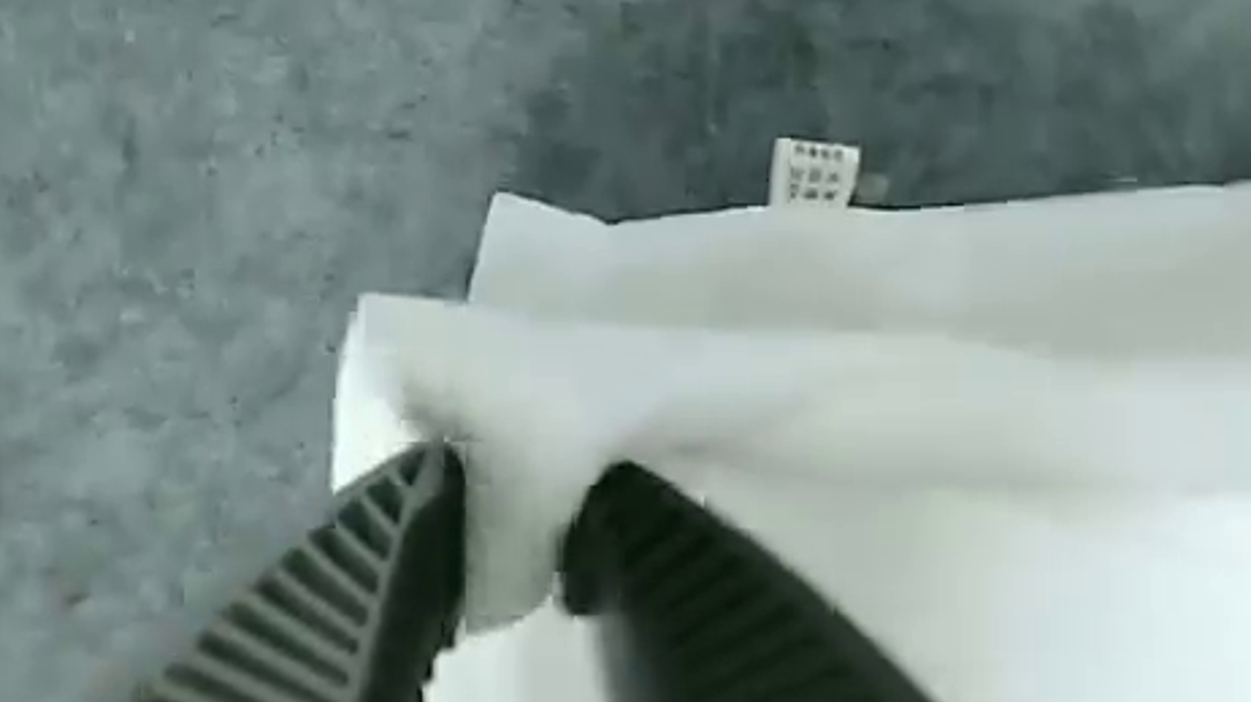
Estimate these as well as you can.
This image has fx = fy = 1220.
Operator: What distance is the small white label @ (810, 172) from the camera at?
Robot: I'd say 21.5 centimetres.
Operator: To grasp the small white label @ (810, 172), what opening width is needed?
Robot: I'd estimate 1.1 centimetres.
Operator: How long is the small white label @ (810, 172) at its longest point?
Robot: Around 1.6 centimetres long.
